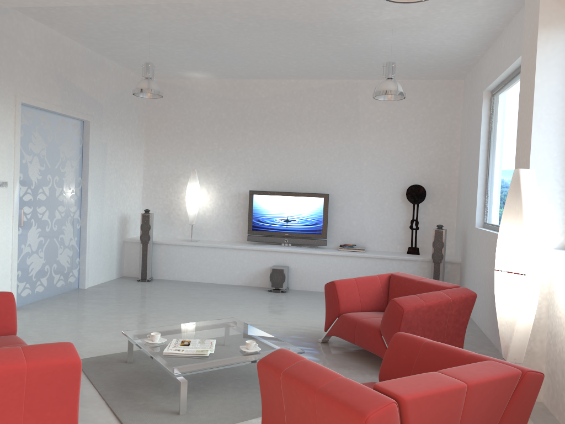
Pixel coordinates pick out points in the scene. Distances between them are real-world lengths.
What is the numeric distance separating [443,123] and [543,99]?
4.33 metres

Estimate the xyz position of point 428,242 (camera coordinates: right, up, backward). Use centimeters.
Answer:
(241, -51, -809)

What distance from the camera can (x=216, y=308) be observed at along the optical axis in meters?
6.40

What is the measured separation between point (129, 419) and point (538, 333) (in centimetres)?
308

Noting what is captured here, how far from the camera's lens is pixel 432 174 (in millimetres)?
8044

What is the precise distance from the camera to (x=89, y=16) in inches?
225

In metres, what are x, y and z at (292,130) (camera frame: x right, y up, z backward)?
(0.17, 1.40, -8.44)

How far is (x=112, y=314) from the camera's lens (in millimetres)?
5865

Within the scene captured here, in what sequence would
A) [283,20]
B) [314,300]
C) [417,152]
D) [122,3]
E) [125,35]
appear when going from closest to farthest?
[122,3]
[283,20]
[125,35]
[314,300]
[417,152]

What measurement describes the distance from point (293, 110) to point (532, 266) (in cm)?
568

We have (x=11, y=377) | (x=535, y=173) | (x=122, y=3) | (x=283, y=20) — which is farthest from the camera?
(x=283, y=20)

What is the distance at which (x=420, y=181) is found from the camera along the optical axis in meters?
8.08

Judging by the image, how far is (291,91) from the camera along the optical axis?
332 inches

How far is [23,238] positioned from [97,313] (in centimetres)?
133

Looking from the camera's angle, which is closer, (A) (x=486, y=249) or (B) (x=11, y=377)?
(B) (x=11, y=377)

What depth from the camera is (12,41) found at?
559cm

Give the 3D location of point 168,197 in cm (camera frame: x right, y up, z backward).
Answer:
(-206, 26, -887)

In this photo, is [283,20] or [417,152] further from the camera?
[417,152]

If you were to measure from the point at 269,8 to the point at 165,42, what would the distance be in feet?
6.51

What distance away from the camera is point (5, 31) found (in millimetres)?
5473

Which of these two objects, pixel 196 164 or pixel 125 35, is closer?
pixel 125 35

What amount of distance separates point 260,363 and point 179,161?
6.65m

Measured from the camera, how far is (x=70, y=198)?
6.96 meters
